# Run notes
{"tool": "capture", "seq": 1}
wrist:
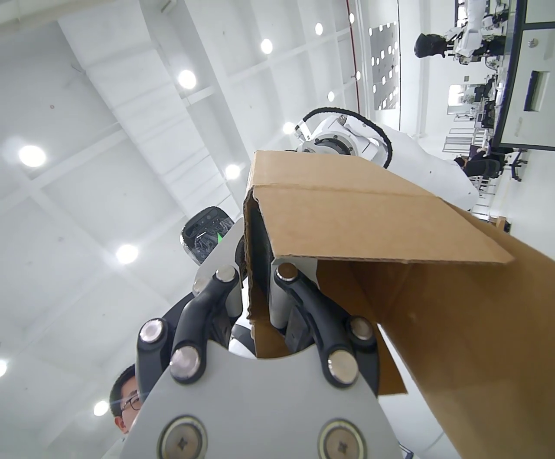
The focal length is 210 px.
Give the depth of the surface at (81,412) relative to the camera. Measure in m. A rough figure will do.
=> The surface at (81,412) sits 3.2 meters from the camera.
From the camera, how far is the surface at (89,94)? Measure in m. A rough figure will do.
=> Looking through the camera, the surface at (89,94) is about 2.4 meters away.
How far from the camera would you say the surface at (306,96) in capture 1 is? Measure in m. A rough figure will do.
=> From where the picture was taken, the surface at (306,96) in capture 1 is about 4.8 meters away.
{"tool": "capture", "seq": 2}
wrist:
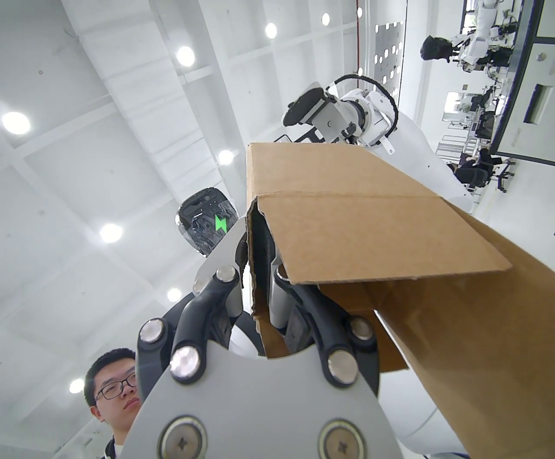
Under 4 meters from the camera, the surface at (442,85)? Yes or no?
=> no
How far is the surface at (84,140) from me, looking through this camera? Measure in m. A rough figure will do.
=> The estimated depth of the surface at (84,140) from the camera is 2.4 meters.
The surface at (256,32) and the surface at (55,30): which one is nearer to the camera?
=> When the surface at (256,32) and the surface at (55,30) are compared by distance to the camera, the closer is the surface at (55,30).
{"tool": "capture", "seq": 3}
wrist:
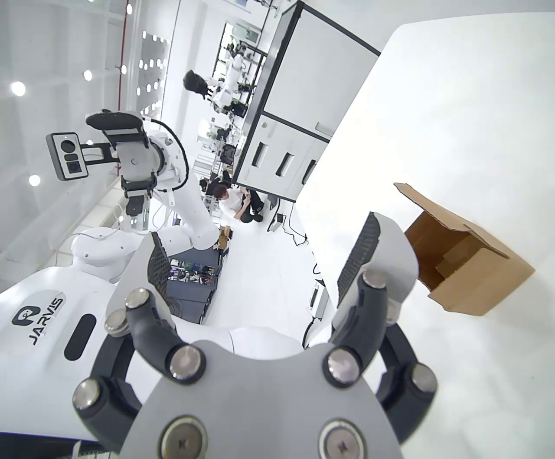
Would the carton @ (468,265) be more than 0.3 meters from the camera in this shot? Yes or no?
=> no
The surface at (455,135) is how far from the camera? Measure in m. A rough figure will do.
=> Relative to the camera, the surface at (455,135) sits at a depth of 0.3 meters.
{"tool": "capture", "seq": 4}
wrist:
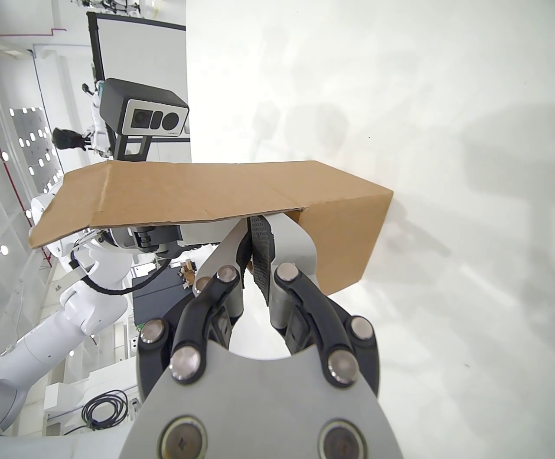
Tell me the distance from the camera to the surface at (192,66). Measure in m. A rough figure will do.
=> The camera sees the surface at (192,66) at a depth of 0.5 meters.
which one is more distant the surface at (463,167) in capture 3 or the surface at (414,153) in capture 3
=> As for the surface at (463,167) in capture 3 and the surface at (414,153) in capture 3, the farther away is the surface at (414,153) in capture 3.
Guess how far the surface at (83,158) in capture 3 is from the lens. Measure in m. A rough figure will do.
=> The distance between the lens and the surface at (83,158) in capture 3 is 0.3 meters.
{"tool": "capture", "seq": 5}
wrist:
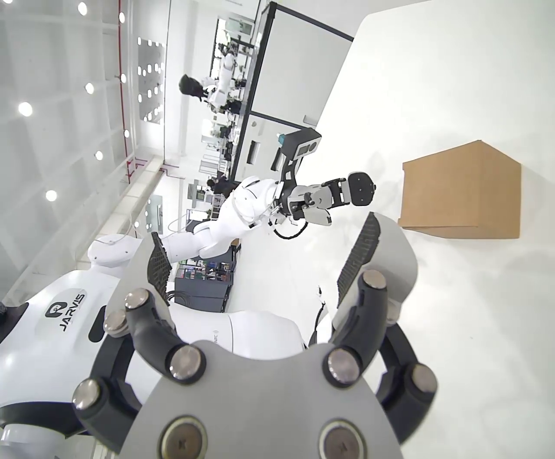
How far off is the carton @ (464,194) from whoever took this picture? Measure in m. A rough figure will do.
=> Measured from the camera, the carton @ (464,194) is 0.2 meters away.
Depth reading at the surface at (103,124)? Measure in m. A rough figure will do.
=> From the lens, the surface at (103,124) is about 4.9 meters away.
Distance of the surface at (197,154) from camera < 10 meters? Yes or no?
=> yes
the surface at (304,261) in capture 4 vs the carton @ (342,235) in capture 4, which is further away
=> Of the surface at (304,261) in capture 4 and the carton @ (342,235) in capture 4, the camera is farther from the carton @ (342,235) in capture 4.
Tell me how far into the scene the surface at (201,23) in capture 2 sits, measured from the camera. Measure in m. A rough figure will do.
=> Measured from the camera, the surface at (201,23) in capture 2 is 2.9 meters away.
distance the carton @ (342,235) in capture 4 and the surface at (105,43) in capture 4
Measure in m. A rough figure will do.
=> From the carton @ (342,235) in capture 4 to the surface at (105,43) in capture 4 it is 0.9 meters.
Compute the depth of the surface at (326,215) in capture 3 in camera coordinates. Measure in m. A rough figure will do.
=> Looking through the camera, the surface at (326,215) in capture 3 is about 0.6 meters away.
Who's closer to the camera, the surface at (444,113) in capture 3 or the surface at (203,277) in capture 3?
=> Of the surface at (444,113) in capture 3 and the surface at (203,277) in capture 3, the shallower in depth is the surface at (444,113) in capture 3.
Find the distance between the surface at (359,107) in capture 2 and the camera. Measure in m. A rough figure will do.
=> The z-distance from the camera to the surface at (359,107) in capture 2 is 0.3 meters.
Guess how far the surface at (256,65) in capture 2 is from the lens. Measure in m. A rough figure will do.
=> The surface at (256,65) in capture 2 has a depth from the camera of 3.8 meters.
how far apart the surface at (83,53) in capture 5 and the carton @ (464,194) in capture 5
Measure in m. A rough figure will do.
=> The segment joining the surface at (83,53) in capture 5 and the carton @ (464,194) in capture 5 has a length of 6.5 meters.
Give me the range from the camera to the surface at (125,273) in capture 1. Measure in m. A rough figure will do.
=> The camera sees the surface at (125,273) in capture 1 at a depth of 3.1 meters.
